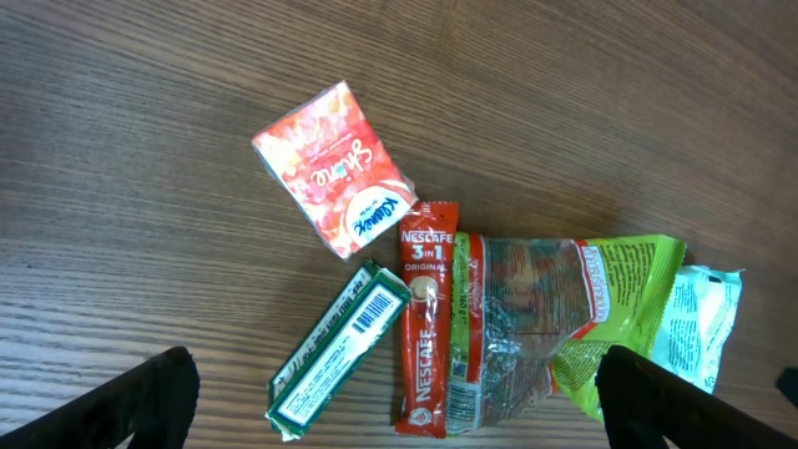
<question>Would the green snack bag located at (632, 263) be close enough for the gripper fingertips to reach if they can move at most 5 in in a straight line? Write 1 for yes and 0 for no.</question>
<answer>0</answer>
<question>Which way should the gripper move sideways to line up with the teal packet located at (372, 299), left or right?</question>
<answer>left</answer>
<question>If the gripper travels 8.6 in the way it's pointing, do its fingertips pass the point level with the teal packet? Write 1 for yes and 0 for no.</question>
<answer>1</answer>
